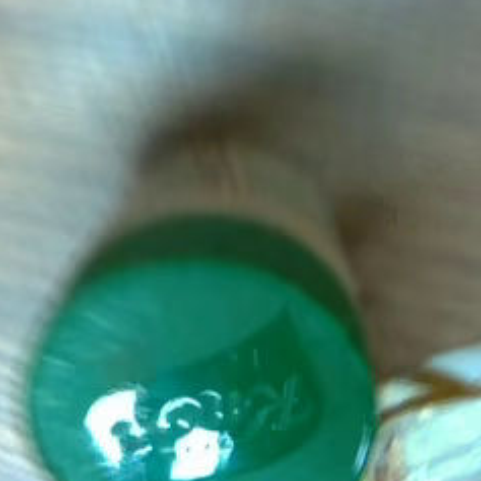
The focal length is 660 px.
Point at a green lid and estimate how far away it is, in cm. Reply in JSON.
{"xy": [201, 406], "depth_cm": 11.9}
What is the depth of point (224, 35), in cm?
17.8
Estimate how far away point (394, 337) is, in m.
0.202
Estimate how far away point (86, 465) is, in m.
0.125
